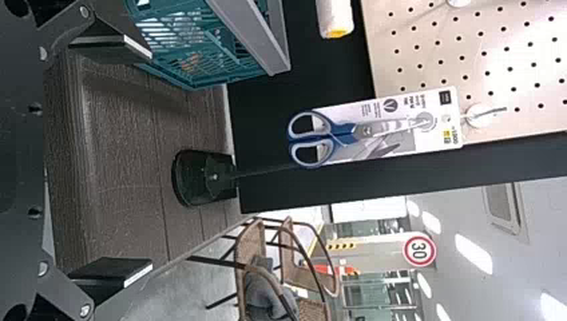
[INFO] distance camera to the blue-handled scissors near (321, 137) (mm): 485
[INFO] distance camera to the point at (407, 35) (mm): 562
[INFO] distance camera to the point at (400, 87) (mm): 566
[INFO] distance camera to the point at (349, 78) (mm): 644
[INFO] distance camera to the point at (400, 241) (mm): 3166
[INFO] distance camera to the point at (492, 191) (mm): 2717
